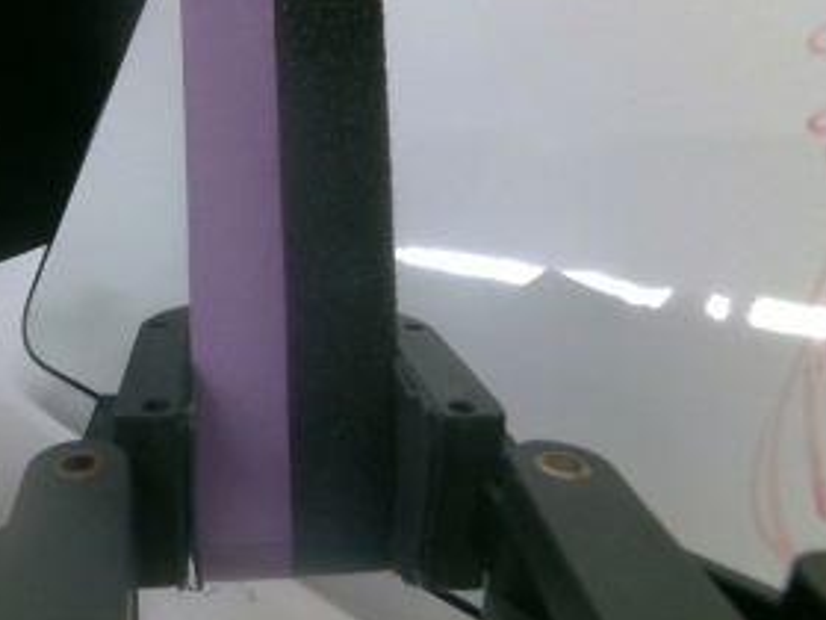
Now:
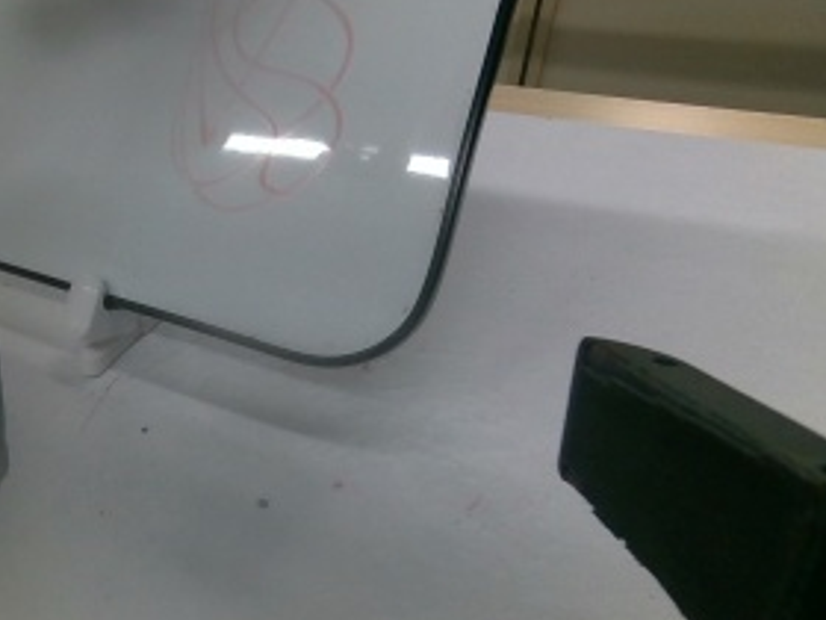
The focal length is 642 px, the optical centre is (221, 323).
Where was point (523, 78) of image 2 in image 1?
out of view
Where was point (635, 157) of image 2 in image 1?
out of view
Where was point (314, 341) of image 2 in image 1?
out of view
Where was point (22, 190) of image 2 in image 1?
hidden
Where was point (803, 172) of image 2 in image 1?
out of view
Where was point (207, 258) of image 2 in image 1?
out of view
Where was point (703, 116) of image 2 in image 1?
out of view
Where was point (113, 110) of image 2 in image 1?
[639, 427]
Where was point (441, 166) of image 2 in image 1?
out of view
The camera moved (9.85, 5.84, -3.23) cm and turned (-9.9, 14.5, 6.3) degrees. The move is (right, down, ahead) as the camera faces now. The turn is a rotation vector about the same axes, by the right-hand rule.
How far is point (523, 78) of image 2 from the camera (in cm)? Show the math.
Match in image 1: out of view, so can't triangulate
Depth by eye ~ 131.9 cm
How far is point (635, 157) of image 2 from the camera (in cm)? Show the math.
Match in image 1: out of view, so can't triangulate
Depth by eye ~ 31.4 cm
